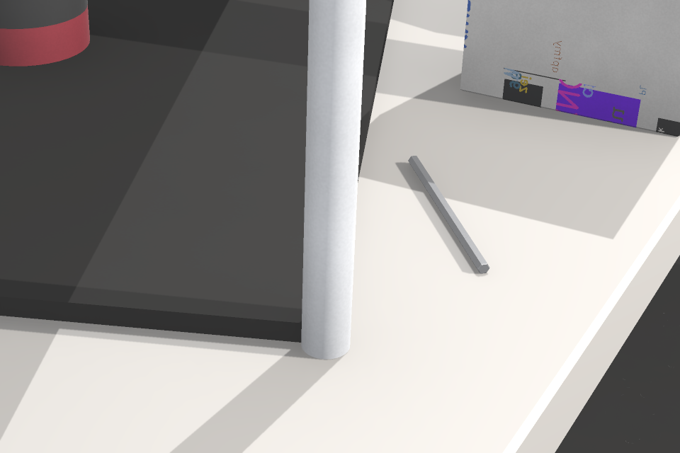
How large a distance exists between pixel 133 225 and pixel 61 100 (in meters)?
0.10

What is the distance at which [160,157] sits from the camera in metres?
0.41

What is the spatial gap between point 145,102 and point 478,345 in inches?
6.80

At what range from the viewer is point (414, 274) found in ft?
1.21

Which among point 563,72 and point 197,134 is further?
point 563,72

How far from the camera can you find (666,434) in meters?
1.37

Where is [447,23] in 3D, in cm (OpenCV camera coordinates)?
(4.7, -8.9, 54.8)

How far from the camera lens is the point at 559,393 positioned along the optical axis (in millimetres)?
328

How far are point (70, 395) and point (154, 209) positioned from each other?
0.09 meters

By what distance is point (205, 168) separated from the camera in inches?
16.06

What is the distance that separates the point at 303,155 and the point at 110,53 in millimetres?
113

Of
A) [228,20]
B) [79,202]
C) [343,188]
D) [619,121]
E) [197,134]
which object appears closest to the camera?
[343,188]

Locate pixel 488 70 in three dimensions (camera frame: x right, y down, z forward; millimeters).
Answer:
(56, -59, 476)

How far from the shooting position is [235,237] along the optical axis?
370 mm

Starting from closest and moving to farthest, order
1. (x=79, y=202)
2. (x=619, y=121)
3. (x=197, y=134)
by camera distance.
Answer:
(x=79, y=202) < (x=197, y=134) < (x=619, y=121)

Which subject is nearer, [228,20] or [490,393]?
[490,393]

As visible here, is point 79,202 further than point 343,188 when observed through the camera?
Yes

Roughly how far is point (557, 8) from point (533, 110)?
4.0 cm

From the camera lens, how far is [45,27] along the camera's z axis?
471mm

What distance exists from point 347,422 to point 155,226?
100 millimetres

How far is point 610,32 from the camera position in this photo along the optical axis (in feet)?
1.47

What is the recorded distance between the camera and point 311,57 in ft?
0.95

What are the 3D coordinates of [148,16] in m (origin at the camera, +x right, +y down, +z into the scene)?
(-0.080, -0.088, 0.525)
